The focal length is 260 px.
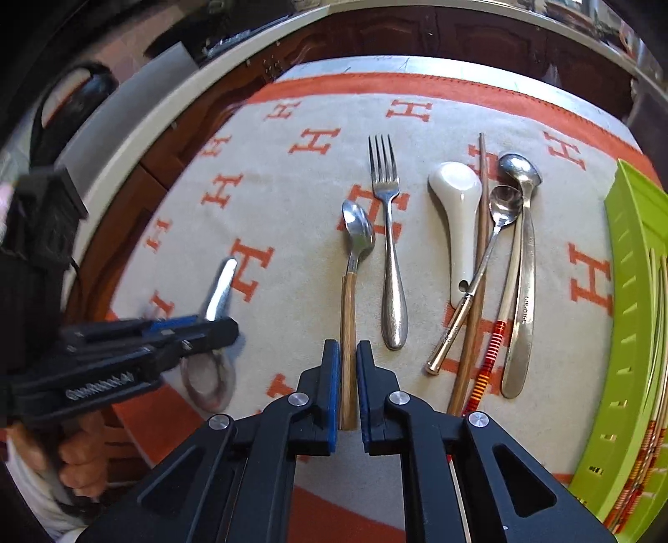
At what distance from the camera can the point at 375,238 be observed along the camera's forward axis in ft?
0.562

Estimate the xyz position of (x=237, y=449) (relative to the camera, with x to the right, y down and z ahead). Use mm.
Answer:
(-34, 51, 63)

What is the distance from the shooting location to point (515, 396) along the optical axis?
0.366ft

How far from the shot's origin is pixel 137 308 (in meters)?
0.216

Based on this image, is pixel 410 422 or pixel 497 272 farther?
pixel 497 272

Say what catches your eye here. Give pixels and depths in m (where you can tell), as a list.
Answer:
- fork [390,250]: 0.162 m
- lime green tray [639,334]
- white ceramic spoon [459,216]: 0.147 m

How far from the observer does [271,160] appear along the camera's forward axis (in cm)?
23.8

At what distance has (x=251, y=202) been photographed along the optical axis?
218 mm

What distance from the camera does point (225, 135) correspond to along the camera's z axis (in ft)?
0.985

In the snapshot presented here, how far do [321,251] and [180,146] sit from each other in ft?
1.327

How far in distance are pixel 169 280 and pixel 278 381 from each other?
16.2 cm

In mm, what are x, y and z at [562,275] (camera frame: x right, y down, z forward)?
(147, -8, 127)

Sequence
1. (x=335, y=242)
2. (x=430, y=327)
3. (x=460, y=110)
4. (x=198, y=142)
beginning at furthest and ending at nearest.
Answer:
(x=198, y=142)
(x=460, y=110)
(x=335, y=242)
(x=430, y=327)

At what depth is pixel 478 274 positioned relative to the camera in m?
0.138

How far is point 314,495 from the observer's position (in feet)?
0.385

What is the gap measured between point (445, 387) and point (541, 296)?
0.278 feet

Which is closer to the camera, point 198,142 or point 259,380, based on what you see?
point 259,380

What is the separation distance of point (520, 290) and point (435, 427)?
11.2 cm
